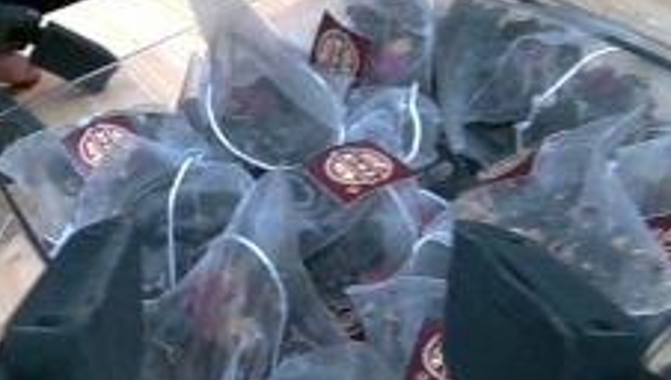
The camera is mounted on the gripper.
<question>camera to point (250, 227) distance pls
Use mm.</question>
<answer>134 mm</answer>
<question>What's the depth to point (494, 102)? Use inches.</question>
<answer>7.3 in</answer>
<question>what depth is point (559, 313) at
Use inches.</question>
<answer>3.1 in</answer>
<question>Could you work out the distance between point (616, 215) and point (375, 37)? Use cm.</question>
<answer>8.4 cm</answer>
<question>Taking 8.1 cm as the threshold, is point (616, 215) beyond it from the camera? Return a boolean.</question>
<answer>true</answer>
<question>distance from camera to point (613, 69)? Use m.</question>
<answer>0.177 m</answer>
